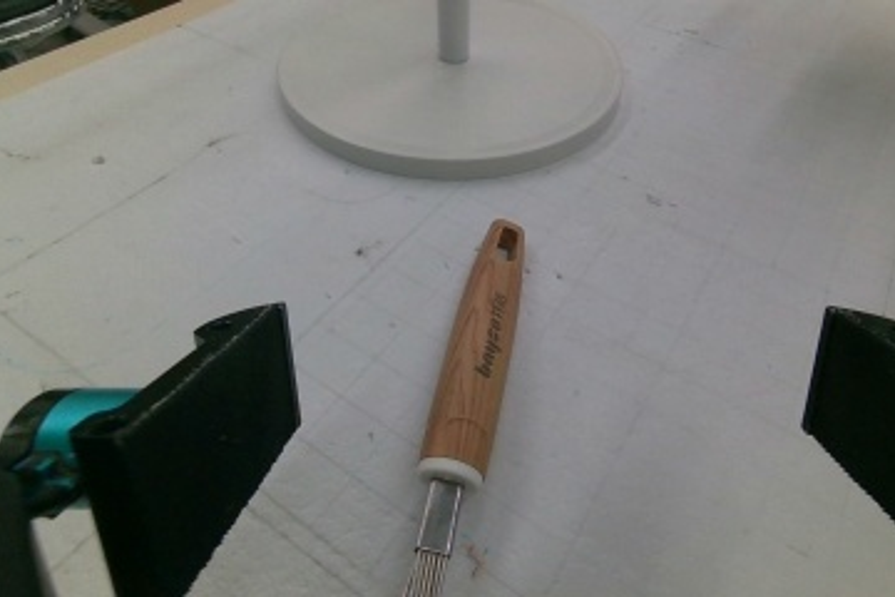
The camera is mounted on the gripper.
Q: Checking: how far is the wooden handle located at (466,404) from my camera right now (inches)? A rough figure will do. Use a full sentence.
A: Seen from the camera, the wooden handle located at (466,404) lies at a depth of 7 in.
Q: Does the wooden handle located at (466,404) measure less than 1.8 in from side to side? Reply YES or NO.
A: YES.
